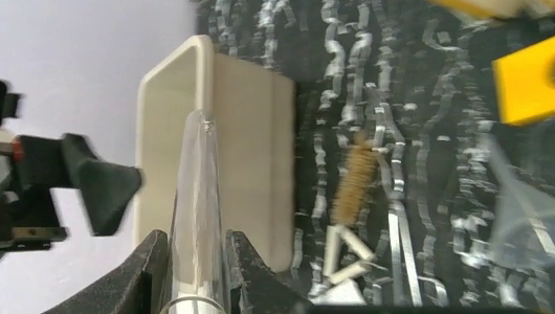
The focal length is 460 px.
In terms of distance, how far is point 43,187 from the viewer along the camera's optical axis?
344mm

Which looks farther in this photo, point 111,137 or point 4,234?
point 111,137

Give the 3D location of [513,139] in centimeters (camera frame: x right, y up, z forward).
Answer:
(17.4, 1.2, 36.3)

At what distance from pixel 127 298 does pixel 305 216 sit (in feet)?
1.554

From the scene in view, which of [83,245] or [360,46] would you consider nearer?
[360,46]

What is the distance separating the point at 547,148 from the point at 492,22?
0.111 metres

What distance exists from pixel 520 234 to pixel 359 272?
0.513 ft

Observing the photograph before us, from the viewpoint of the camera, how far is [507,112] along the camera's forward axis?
0.273 meters

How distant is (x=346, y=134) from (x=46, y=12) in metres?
0.589

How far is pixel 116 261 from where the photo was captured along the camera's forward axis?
2.693ft

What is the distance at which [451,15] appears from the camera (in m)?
0.417

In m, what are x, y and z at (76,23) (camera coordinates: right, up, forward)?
(-0.362, 0.241, 0.794)

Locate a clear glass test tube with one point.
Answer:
[198, 182]

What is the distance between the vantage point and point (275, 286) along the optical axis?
0.307 feet

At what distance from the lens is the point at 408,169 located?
0.436m

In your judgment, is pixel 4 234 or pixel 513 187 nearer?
pixel 4 234

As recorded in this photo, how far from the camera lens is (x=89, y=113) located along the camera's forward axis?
2.628 ft

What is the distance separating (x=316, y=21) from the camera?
0.569 metres
